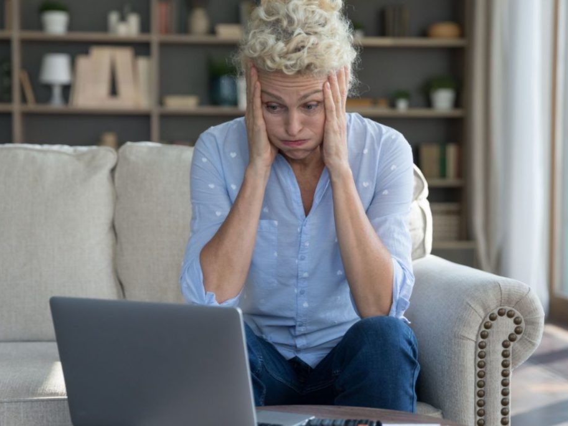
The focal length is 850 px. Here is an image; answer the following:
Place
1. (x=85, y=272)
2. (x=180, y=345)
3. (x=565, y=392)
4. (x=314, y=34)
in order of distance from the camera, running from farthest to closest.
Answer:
(x=565, y=392), (x=85, y=272), (x=314, y=34), (x=180, y=345)

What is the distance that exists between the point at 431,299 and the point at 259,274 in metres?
0.38

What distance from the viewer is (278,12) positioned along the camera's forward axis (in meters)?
1.68

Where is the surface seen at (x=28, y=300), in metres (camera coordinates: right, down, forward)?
(-0.65, 0.22, 2.17)

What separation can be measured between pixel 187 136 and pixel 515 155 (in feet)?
6.57

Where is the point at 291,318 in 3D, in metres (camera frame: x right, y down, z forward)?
(0.02, 0.22, 1.77)

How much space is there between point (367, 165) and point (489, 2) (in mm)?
3448

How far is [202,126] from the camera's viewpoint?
5325 millimetres

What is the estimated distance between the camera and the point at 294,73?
1.64m

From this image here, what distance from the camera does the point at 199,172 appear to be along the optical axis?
180cm

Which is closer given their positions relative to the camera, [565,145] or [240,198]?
[240,198]

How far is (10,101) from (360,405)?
413 centimetres

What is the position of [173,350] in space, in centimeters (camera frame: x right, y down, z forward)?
(-14, 18, 110)

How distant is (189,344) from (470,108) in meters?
4.25

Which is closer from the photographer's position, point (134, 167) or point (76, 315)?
point (76, 315)

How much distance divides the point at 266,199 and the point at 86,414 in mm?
748

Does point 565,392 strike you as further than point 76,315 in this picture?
Yes

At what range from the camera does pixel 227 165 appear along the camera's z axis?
1.83 meters

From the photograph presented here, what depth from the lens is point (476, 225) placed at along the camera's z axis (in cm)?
503

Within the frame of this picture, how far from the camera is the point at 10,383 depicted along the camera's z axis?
1.78 meters

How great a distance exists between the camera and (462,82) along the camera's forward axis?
17.1 feet

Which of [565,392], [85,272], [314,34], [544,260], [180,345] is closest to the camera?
[180,345]

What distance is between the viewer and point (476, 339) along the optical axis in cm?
168
